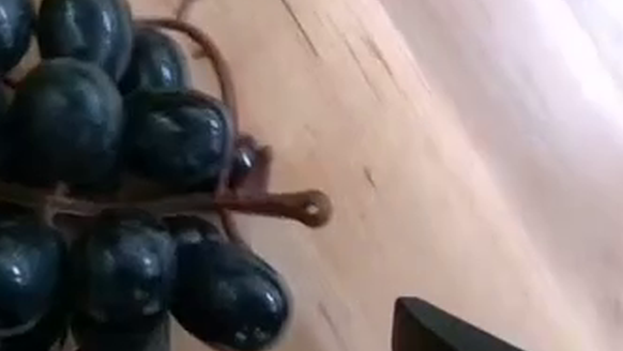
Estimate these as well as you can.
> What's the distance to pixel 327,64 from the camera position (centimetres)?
14.2 cm.
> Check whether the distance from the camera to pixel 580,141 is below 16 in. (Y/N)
Y.
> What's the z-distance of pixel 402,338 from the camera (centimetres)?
10.1 cm.
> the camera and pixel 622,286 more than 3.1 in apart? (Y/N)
Y.
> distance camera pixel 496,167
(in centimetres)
15.4 cm.
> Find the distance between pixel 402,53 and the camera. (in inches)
5.9 in.
